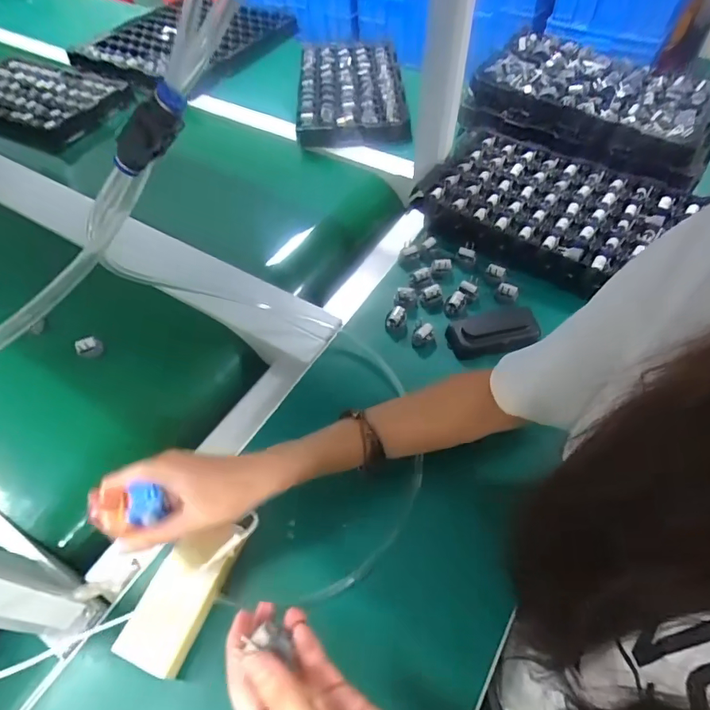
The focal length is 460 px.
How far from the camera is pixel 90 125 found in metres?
0.878

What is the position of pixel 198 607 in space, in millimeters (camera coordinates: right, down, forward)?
(-130, 209, 384)

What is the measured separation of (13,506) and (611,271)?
701 mm

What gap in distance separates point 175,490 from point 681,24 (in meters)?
2.509

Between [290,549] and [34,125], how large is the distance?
2.862ft

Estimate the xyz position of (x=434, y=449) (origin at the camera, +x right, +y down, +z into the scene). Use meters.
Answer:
(0.076, 0.091, 0.445)

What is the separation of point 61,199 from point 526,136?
73.0 cm

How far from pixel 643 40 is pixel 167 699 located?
2.466 meters

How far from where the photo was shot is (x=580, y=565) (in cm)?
26.7

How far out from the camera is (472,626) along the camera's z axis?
1.293 ft

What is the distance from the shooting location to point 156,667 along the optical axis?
14.10 inches

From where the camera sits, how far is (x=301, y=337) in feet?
1.879

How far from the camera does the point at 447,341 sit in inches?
21.96

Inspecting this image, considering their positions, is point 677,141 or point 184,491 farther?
point 677,141

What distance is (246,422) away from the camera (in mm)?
561

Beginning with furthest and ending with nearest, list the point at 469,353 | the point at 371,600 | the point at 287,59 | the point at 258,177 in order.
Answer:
1. the point at 287,59
2. the point at 258,177
3. the point at 469,353
4. the point at 371,600

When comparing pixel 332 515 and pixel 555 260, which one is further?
pixel 555 260

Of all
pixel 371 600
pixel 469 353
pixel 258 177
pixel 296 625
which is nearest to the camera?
pixel 296 625

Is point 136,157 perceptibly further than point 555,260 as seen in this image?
No

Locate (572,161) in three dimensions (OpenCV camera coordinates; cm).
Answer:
(30.8, -27.4, 65.5)

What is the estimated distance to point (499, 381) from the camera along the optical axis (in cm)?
41.1

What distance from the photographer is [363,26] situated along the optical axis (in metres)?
2.314

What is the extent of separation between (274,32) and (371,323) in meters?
0.894
